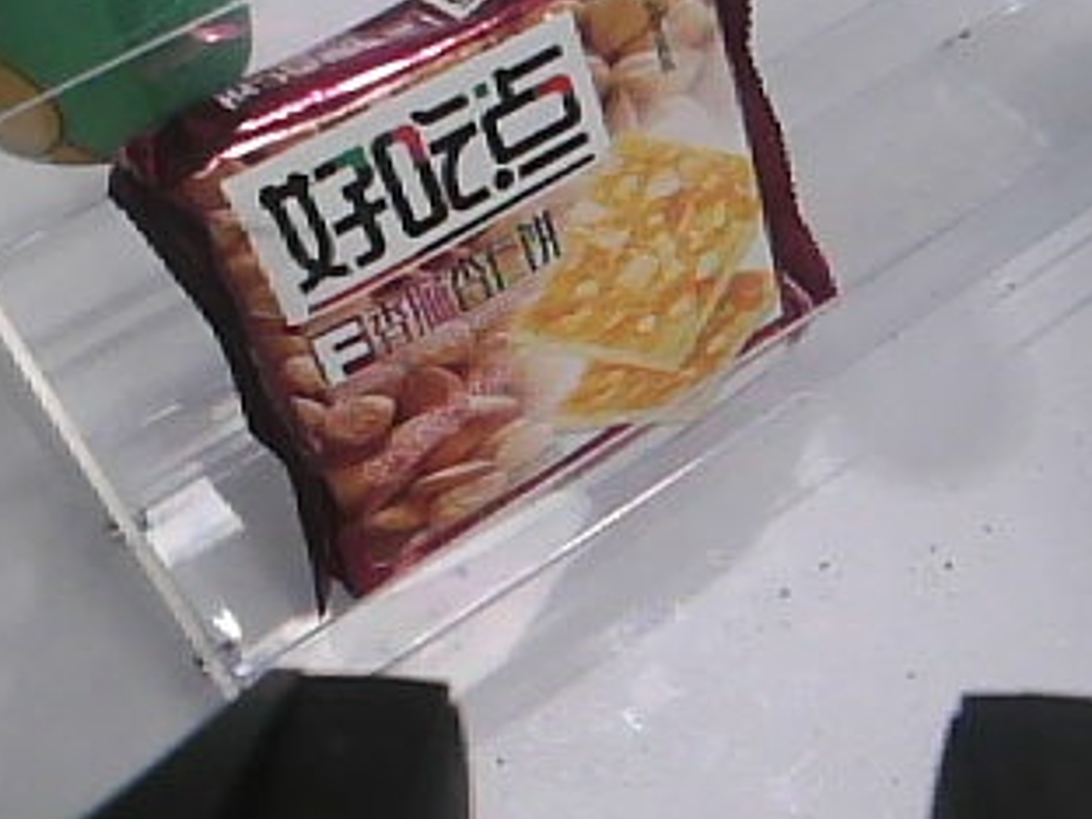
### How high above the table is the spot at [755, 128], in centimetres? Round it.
8

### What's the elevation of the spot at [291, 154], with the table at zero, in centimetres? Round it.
12

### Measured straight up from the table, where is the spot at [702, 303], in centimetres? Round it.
4

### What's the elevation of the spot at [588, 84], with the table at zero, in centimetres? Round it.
11

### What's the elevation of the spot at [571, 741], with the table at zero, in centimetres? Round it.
0

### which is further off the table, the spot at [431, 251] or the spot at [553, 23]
spot at [553, 23]

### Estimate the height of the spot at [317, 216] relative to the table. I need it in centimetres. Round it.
11

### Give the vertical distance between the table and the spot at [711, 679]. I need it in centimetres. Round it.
0

